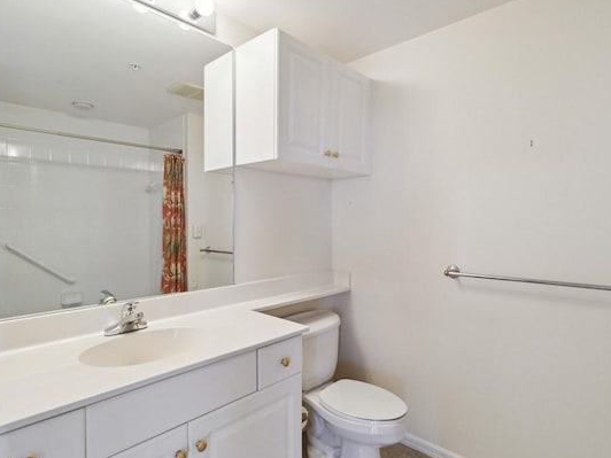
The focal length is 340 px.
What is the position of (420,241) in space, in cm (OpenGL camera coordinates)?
(65, -7, -185)

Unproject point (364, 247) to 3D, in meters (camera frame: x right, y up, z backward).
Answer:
(0.38, -0.12, -2.12)

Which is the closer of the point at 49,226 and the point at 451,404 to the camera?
the point at 49,226

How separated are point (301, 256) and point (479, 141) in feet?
3.84

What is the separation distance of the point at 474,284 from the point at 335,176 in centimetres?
102

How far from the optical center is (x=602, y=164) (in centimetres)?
132

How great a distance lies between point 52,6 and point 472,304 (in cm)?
216

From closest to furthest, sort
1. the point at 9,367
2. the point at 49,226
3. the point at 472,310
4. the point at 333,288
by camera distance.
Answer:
the point at 9,367 < the point at 49,226 < the point at 472,310 < the point at 333,288

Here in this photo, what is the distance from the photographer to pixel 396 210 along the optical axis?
76.9 inches

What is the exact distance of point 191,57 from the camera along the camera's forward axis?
65.0 inches

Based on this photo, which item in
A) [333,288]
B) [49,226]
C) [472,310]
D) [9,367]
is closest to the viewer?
[9,367]

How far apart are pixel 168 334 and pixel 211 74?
1.25 m

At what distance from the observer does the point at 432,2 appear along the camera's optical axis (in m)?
1.58

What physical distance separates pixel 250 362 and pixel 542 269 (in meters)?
1.32

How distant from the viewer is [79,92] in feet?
4.40

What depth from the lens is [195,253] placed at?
167cm

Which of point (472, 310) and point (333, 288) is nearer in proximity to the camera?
point (472, 310)

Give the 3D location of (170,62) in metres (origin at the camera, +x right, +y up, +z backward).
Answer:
(-0.62, 0.77, -1.61)

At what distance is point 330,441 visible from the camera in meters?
1.75

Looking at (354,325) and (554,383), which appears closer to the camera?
(554,383)

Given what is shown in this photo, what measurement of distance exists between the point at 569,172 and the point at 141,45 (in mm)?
1913

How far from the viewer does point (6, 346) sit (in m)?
1.14

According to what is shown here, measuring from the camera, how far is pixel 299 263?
2.10 metres
